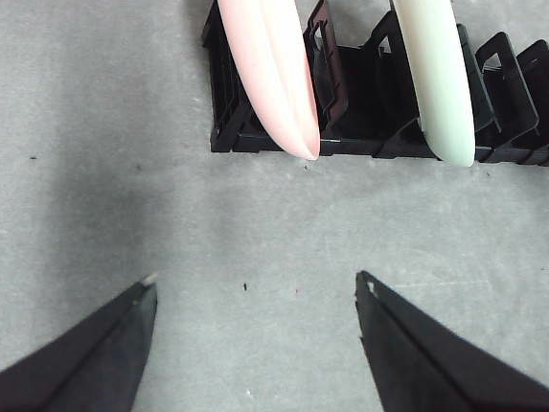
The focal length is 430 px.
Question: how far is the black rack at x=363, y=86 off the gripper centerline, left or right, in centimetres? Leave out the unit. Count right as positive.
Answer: 10.3

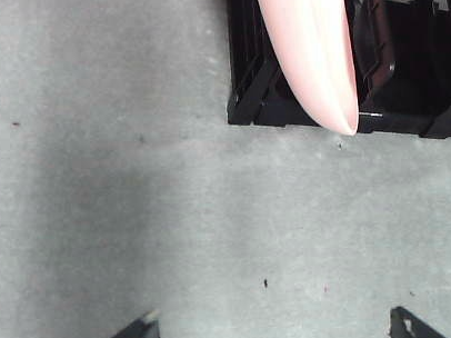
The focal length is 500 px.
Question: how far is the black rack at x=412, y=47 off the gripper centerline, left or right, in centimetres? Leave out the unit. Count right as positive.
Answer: 11.1

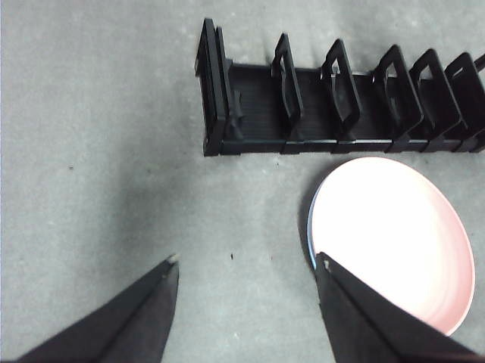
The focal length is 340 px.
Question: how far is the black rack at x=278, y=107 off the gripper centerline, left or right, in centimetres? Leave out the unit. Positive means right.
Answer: 3.7

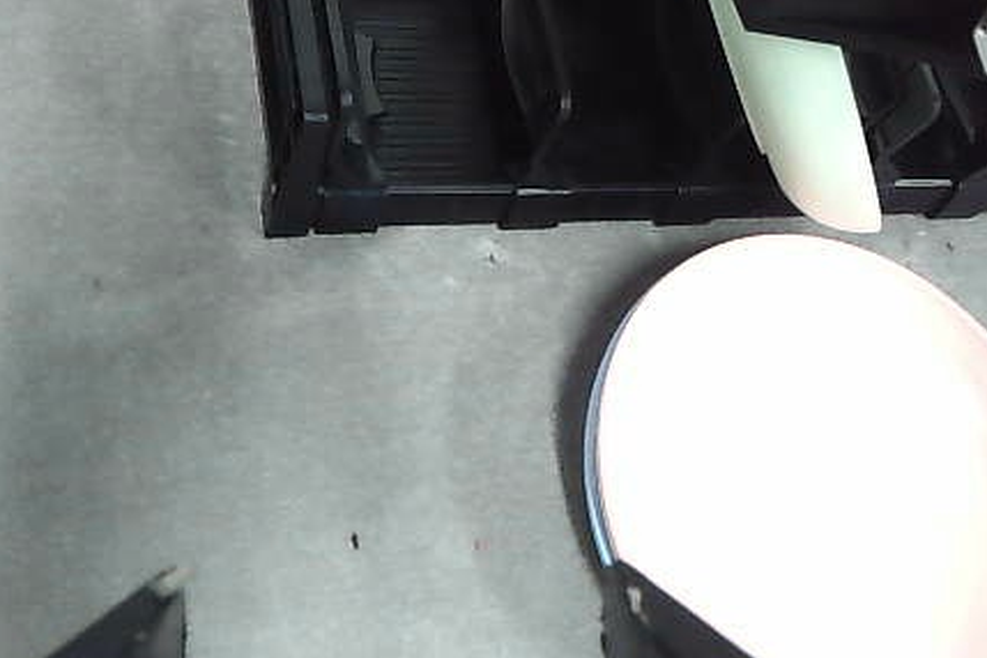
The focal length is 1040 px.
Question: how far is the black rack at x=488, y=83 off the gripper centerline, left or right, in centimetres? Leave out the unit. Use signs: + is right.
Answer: 3.6

